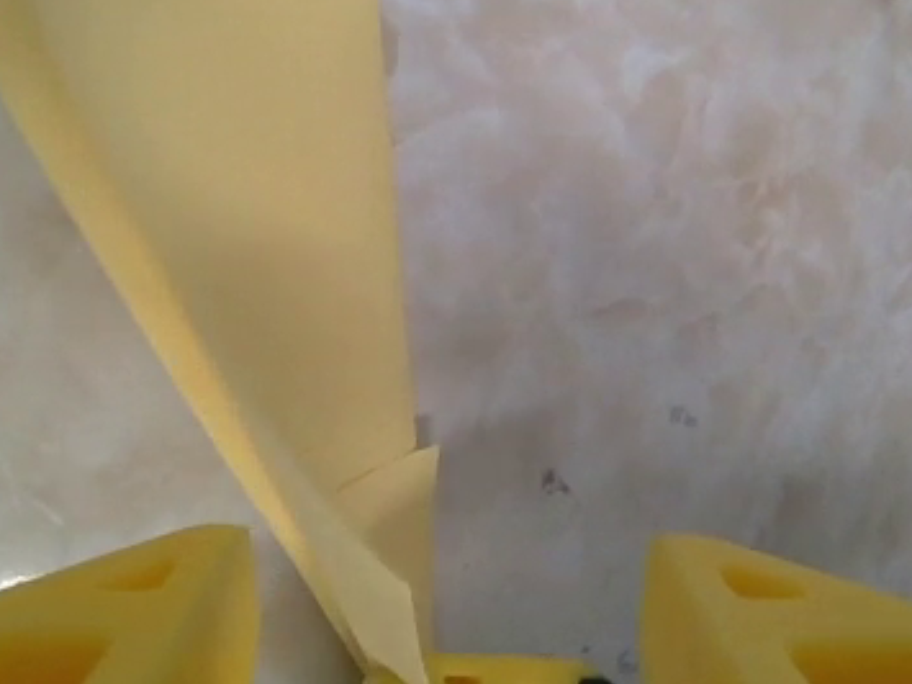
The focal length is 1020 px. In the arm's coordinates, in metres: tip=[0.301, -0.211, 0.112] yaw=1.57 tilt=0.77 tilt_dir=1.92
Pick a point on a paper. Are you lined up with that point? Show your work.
Paper: pixel (199, 122)
Going straight down, the gripper lands at: (42, 322)
Gap right in the picture ≈ 0.028 m
Gap up in the picture ≈ 0.031 m
Picture right, in the arm's axes = (cos(yaw), sin(yaw)) = (cos(1.57), sin(1.57)) = (0.001, 1.000)
Picture up, in the arm's axes = (-sin(yaw), cos(yaw)) = (-1.000, 0.001)
Move = gap right * picture right + gap up * picture up = 0.028 * (0.001, 1.000) + 0.031 * (-1.000, 0.001) = (-0.031, 0.028) m
New position = tip + move = (0.301, -0.211) + (-0.031, 0.028) = (0.270, -0.183) m
Length of the move = sqrt((-0.031)^2 + 0.028^2) = 0.042 m
Lined up (within 0.02 m)? 0.042 >= 0.02, so no
